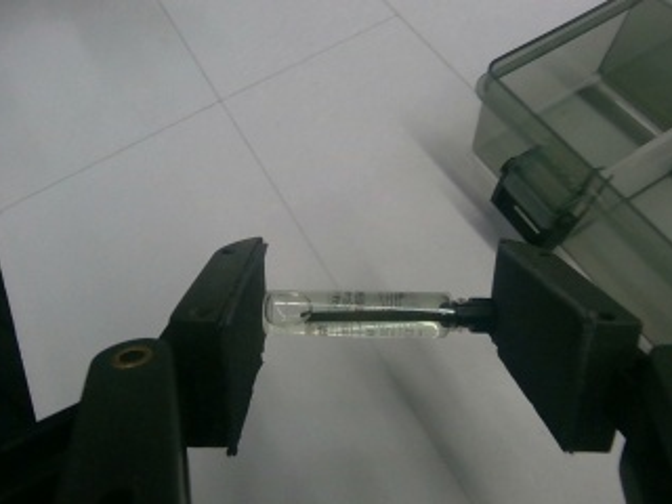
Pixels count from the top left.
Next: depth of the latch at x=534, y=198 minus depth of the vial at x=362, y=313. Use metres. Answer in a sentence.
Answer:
The range offset of the latch at x=534, y=198 beyond the vial at x=362, y=313 is 0.05 meters.
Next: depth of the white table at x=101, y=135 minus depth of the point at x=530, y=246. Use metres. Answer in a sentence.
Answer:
The range offset of the white table at x=101, y=135 beyond the point at x=530, y=246 is 0.11 meters.
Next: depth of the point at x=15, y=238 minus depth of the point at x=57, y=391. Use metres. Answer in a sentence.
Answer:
The range offset of the point at x=15, y=238 beyond the point at x=57, y=391 is 0.03 meters.
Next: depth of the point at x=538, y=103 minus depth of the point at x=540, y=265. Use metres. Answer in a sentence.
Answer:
The range offset of the point at x=538, y=103 beyond the point at x=540, y=265 is 0.10 meters.
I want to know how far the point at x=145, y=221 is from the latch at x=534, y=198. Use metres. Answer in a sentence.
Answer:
A straight line from the point at x=145, y=221 to the latch at x=534, y=198 would be 0.14 meters long.
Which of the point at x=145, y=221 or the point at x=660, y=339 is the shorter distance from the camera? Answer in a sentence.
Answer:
Of the point at x=145, y=221 and the point at x=660, y=339, the camera is closer to the point at x=660, y=339.
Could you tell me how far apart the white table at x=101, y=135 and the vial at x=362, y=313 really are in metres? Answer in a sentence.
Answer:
The distance separating the white table at x=101, y=135 and the vial at x=362, y=313 is roughly 0.17 meters.
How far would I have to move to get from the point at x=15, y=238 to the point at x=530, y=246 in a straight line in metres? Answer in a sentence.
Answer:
The estimated distance from the point at x=530, y=246 to the point at x=15, y=238 is 0.19 meters.
